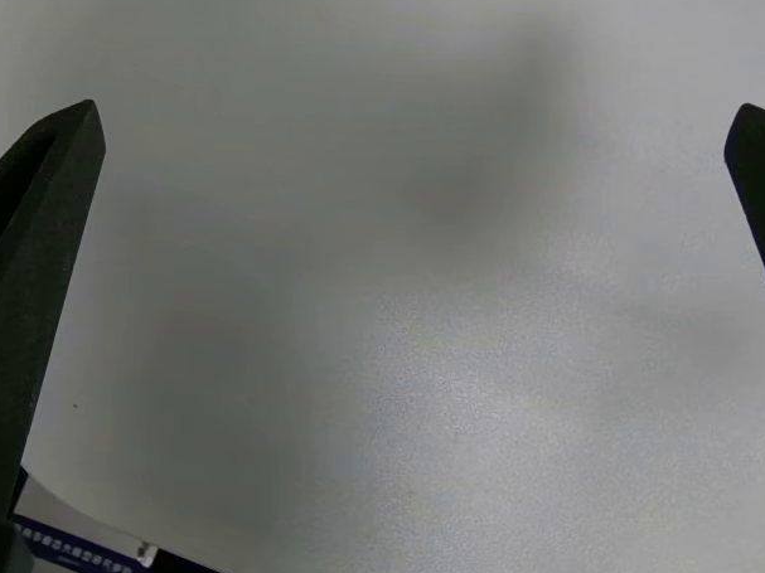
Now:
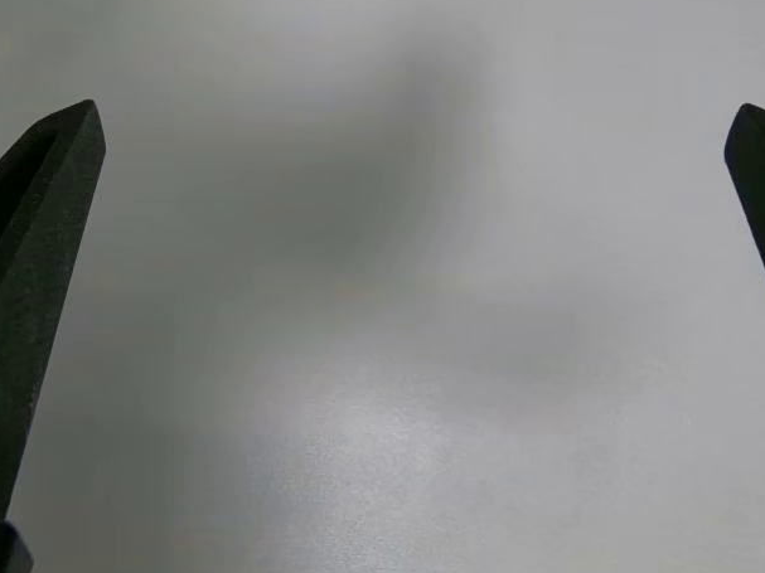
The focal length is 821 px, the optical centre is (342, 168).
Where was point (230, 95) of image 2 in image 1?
[426, 53]
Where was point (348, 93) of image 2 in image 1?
[557, 73]
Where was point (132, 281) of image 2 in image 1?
[289, 240]
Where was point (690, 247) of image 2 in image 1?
out of view
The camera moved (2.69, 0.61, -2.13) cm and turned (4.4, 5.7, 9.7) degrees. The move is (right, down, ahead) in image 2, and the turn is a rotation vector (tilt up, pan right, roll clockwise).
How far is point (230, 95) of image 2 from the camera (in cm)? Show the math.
Same point in image 1: (426, 53)
Lens distortion: small
Corrected for the turn = (426, 53) rotated by (-4.4, -5.7, -9.7) degrees = (329, 111)
Disparity in x = 329 - 230 = 99 px
Pixels from centre = 329 - 342 = -13 px
Depth = (focal length × move right - pixels from centre × move ahead) / disparity = (821 × 2.69 - (-13) × (-2.13)) / 99 = (2208.49 - 27.69) / 99 = 2180.8 / 99 = 22.0 cm
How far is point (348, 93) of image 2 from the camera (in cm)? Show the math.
Same point in image 1: (557, 73)
Lens distortion: small
Corrected for the turn = (557, 73) rotated by (-4.4, -5.7, -9.7) degrees = (458, 110)
Disparity in x = 458 - 348 = 110 px
Pixels from centre = 458 - 342 = 116 px
Depth = (focal length × move right - pixels from centre × move ahead) / disparity = (821 × 2.69 - 116 × (-2.13)) / 110 = (2208.49 - (-247.08)) / 110 = 2455.57 / 110 = 22.3 cm
